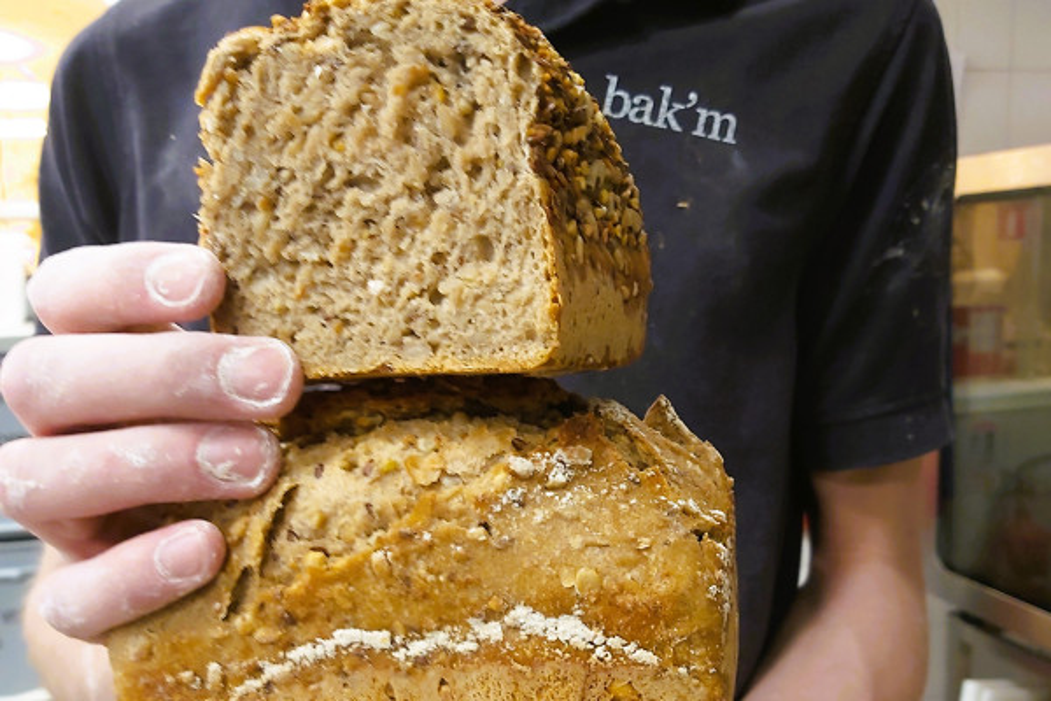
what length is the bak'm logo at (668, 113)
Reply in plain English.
2.7 inches, roughly.
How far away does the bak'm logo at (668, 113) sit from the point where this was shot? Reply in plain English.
22.1 inches, roughly.
